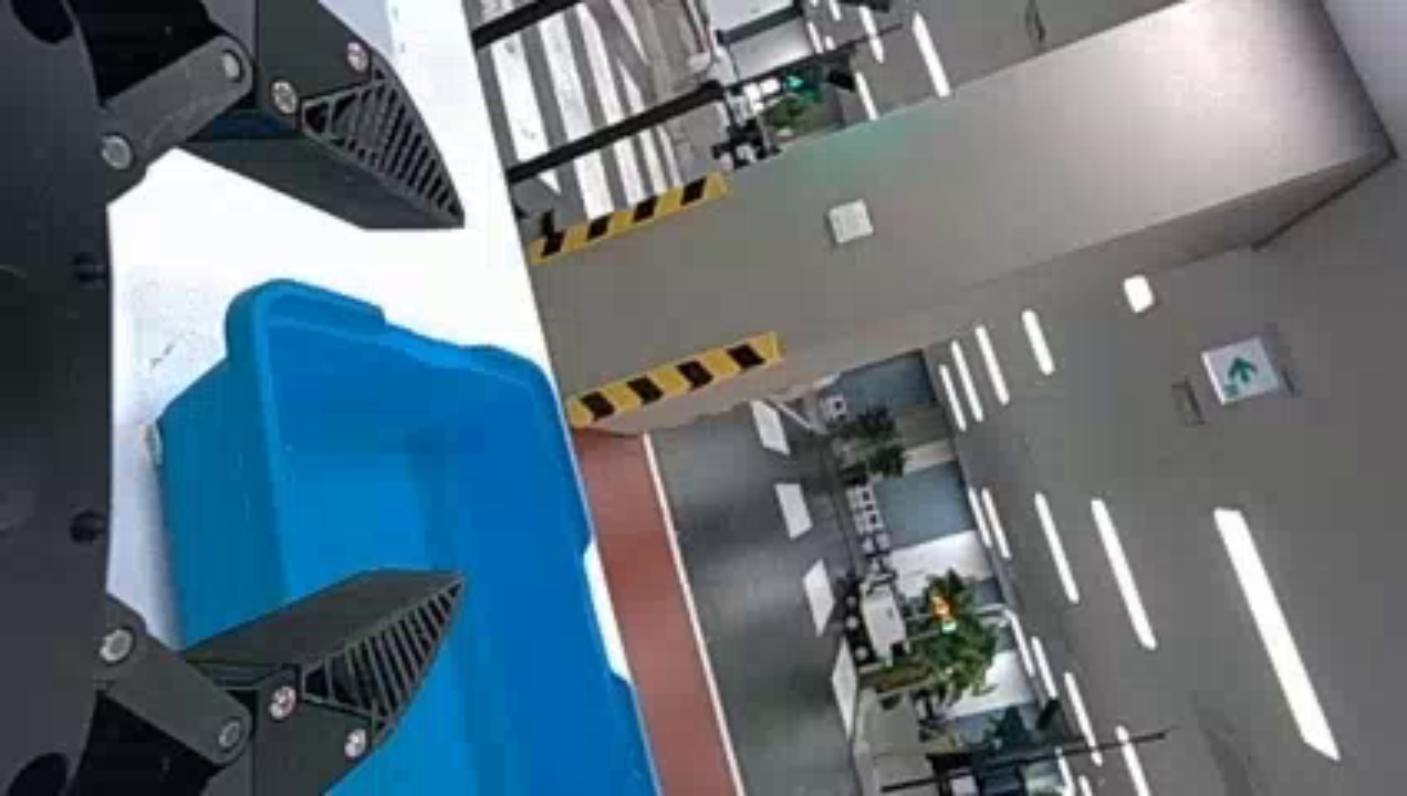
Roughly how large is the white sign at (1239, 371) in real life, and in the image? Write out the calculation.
True size ≈ 24.2 cm
Edge pixels: (1212, 380), (1272, 362)
Size in pixels = √((1272 - 1212)² + (380 - 362)²) = 63 px
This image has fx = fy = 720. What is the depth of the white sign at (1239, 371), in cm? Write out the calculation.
Depth = focal length · true size / size in pixels = 720 · 24.2 / 63 = 276.6 cm
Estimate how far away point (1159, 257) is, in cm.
259.9
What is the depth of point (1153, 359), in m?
4.175
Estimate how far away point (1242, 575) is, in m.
3.830
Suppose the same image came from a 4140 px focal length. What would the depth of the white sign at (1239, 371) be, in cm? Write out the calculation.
Depth = focal length · true size / size in pixels = 4140 · 24.2 / 63 = 1590.3 cm
